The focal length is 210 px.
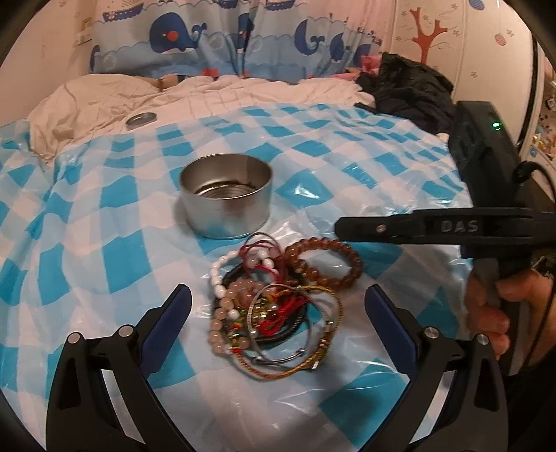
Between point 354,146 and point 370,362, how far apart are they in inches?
13.76

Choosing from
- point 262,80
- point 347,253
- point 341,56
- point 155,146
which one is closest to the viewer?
point 347,253

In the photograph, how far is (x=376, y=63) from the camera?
95.1 centimetres

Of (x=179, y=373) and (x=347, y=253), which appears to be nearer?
(x=179, y=373)

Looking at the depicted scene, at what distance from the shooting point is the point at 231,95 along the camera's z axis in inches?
25.26

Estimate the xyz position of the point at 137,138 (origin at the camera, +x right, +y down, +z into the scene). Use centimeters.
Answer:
(-31.3, -19.9, 38.1)

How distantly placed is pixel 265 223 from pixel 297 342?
131 millimetres

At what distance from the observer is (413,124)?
581mm

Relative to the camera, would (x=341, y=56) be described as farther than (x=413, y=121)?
Yes

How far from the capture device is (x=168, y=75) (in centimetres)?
71.5

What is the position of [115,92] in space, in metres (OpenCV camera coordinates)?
(-0.686, -0.572, 0.582)

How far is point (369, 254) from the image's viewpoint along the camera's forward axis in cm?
19.7

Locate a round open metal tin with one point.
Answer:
(226, 195)

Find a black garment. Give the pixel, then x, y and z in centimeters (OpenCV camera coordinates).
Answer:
(406, 87), at (53.1, -56.6, 61.4)

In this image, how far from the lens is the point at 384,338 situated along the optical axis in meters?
0.080

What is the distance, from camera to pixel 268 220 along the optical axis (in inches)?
9.27

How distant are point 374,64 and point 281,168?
1.328 m

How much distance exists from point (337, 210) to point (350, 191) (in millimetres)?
39

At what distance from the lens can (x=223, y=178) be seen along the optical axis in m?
0.261

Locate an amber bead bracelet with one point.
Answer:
(323, 263)

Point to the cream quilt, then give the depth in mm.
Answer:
[208,94], 642 mm

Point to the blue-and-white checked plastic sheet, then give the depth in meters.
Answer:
(104,243), 0.175 meters
